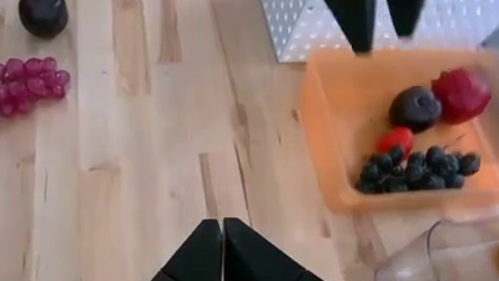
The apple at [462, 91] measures 5.6 cm across.
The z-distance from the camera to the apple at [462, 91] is 47.6 cm.
